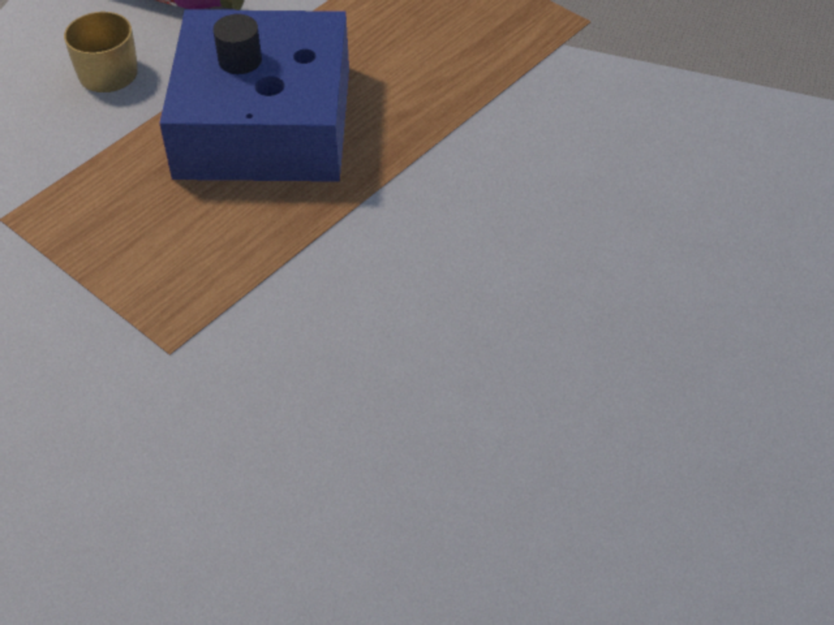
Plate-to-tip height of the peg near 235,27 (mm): 36
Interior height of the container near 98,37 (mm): 41
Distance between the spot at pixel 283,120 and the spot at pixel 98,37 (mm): 265
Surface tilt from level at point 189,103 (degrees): 0
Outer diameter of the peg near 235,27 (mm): 39
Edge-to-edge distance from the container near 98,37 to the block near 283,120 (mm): 52
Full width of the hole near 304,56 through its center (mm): 21
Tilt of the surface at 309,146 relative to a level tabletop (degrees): 90
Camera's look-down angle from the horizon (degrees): 51
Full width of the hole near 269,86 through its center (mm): 27
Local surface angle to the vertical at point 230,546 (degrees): 90
